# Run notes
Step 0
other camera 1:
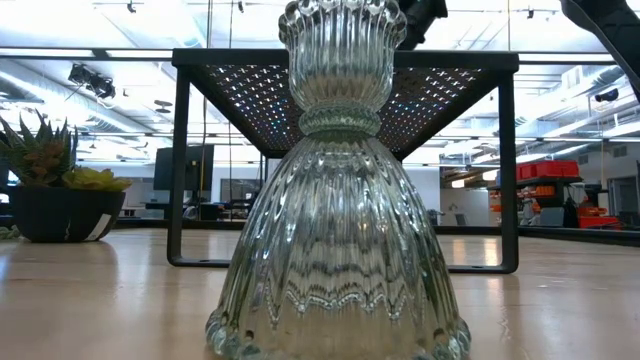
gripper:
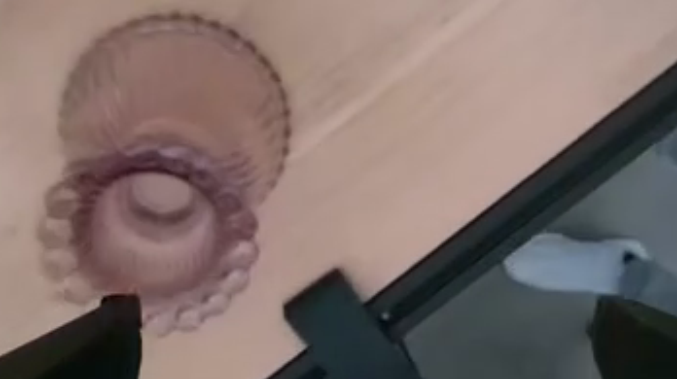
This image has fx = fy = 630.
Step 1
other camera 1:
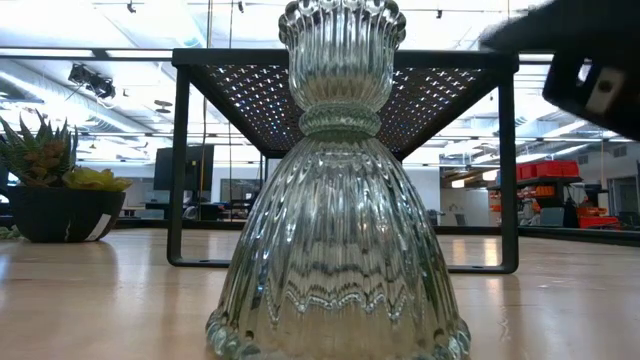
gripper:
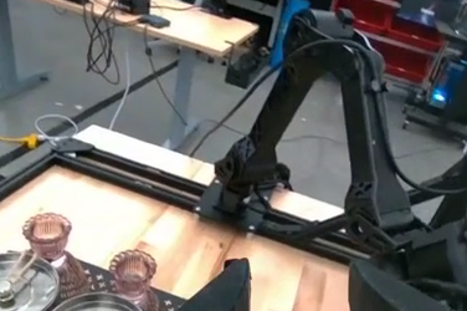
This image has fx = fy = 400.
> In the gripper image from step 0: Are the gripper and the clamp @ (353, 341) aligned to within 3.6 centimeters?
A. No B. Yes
A. No
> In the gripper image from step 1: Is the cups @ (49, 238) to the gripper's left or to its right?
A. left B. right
A. left
